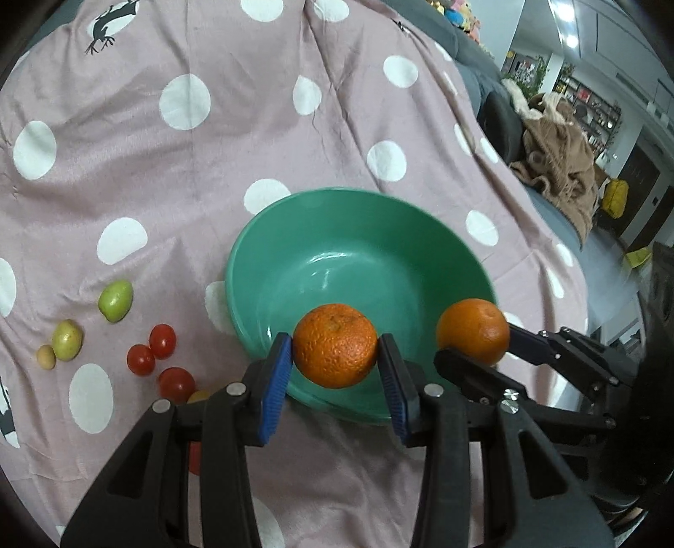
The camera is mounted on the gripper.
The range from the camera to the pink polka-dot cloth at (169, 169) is 0.24 m.
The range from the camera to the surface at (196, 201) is 0.29 m.
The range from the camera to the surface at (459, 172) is 0.39 m.
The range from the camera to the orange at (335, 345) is 0.11 m.
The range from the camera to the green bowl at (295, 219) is 0.23 m.
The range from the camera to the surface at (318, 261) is 0.26 m.
